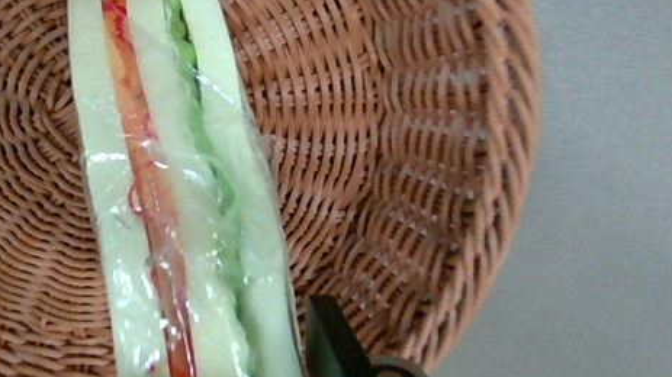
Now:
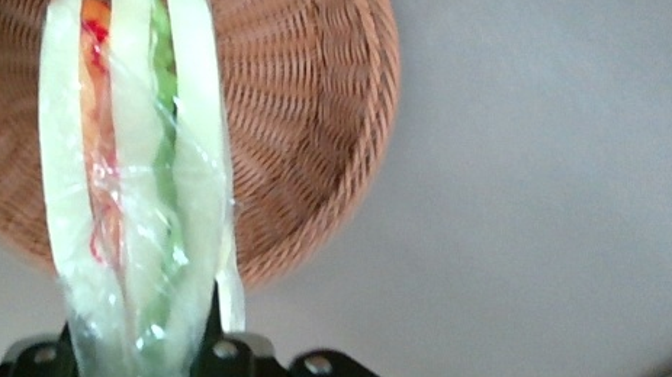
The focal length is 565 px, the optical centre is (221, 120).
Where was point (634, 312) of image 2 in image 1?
out of view
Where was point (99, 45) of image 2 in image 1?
moved
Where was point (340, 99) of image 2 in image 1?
[425, 122]
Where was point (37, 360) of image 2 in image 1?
on the gripper
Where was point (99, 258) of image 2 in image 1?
moved
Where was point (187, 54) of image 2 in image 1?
moved
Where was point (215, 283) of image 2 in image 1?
moved
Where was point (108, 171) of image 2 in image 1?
moved
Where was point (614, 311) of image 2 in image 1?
out of view
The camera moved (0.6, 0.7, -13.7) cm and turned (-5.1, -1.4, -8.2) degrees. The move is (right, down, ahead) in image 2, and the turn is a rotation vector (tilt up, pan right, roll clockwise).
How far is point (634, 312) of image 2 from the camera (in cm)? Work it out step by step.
In image 1: out of view, so can't triangulate
Depth by eye ≈ 38.3 cm
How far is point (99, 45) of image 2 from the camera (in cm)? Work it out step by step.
In image 1: it moved, so can't triangulate
Depth by eye ≈ 13.9 cm
